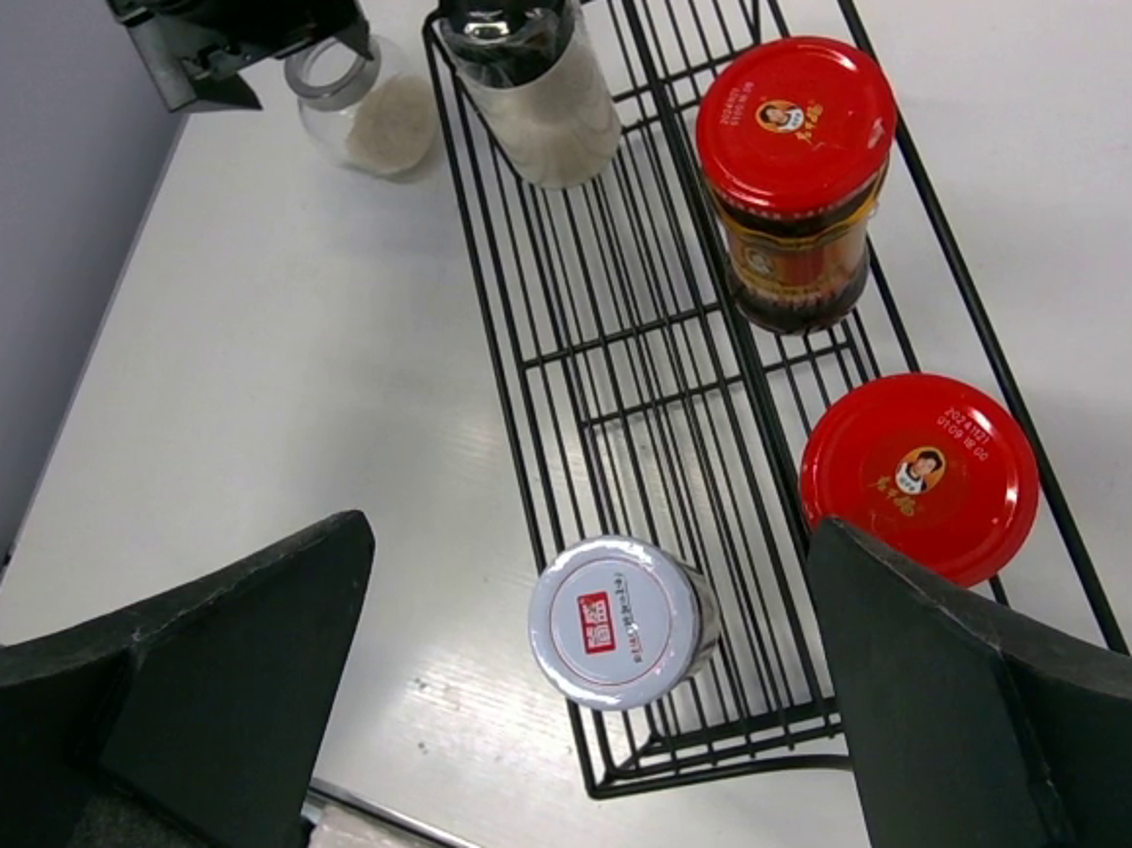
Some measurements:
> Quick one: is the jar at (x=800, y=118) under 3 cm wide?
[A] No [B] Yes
[A]
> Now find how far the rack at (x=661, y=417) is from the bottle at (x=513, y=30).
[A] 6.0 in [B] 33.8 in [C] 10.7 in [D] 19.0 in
[C]
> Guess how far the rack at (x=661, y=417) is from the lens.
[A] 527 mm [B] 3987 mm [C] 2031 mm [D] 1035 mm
[A]
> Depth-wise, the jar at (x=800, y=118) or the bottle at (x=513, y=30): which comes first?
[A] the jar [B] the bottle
[A]
